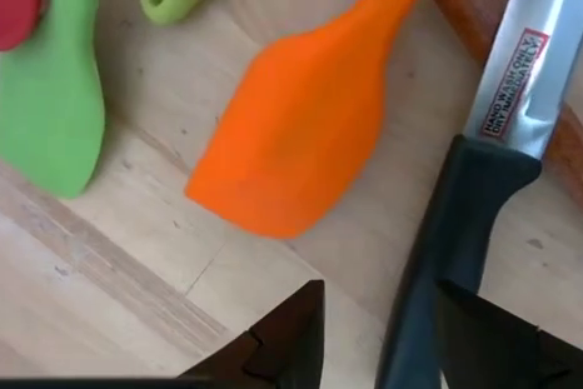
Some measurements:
- Could you tell me the side and height adjustment to line the gripper up with the orange spatula @ (299, 129)?
- left 2.0 centimeters / up 4.3 centimeters
- Is the tool tip left of the knife @ (467, 230)? Return a boolean.
- true
- Determine the vertical component, in the gripper camera image, of the knife @ (467, 230)'s offset from the gripper's pointing line.
- up 1.6 centimeters
- How far back from the lens is the orange spatula @ (299, 129)?
- 10.4 centimeters
